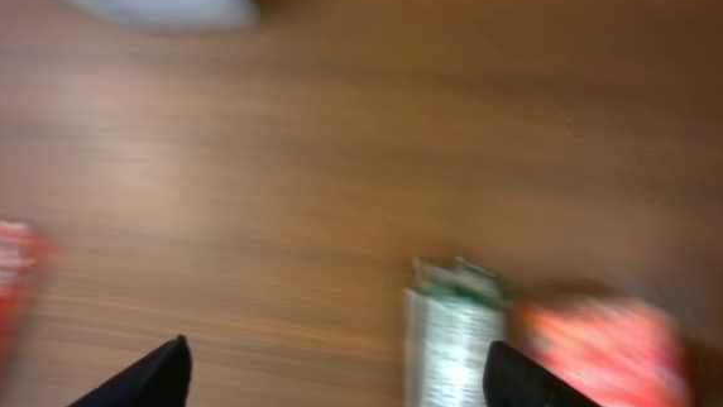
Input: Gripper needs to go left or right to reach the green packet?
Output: right
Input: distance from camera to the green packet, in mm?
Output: 203
